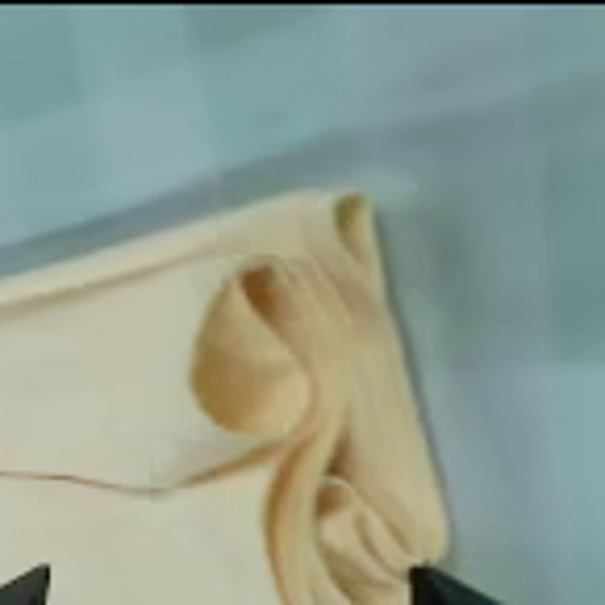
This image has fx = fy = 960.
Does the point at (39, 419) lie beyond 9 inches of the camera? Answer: yes
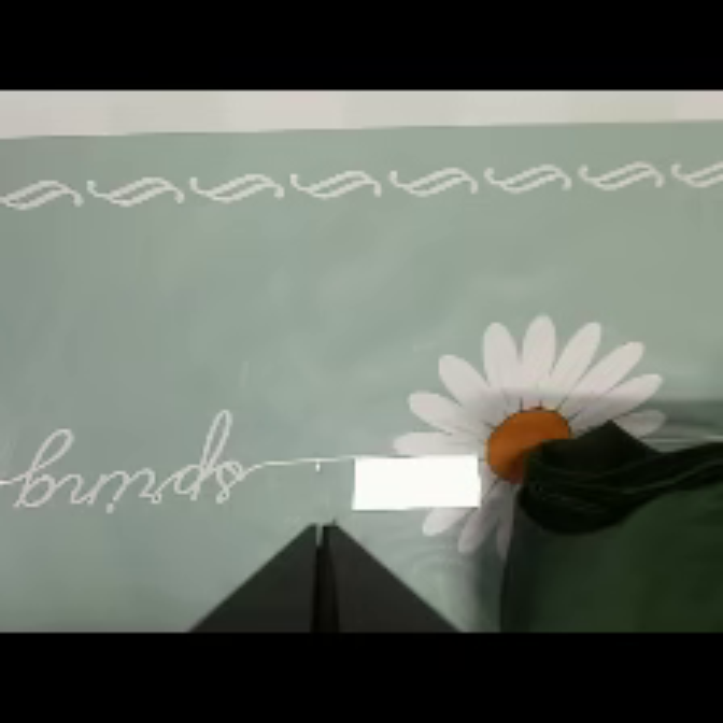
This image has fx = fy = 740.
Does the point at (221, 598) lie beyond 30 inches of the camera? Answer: no
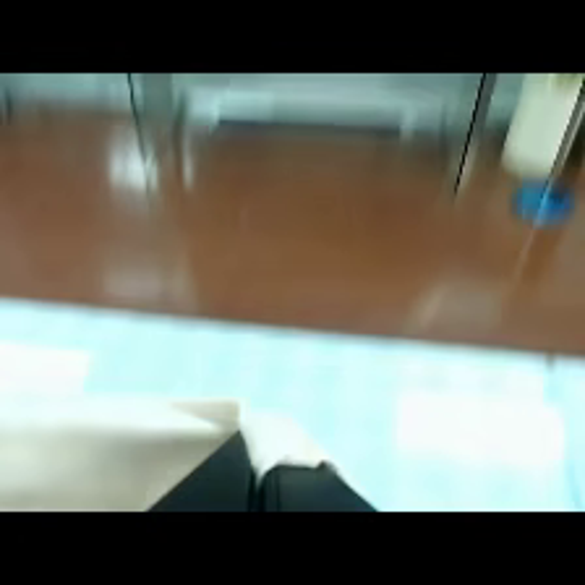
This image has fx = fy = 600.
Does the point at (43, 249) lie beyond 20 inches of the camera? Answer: yes
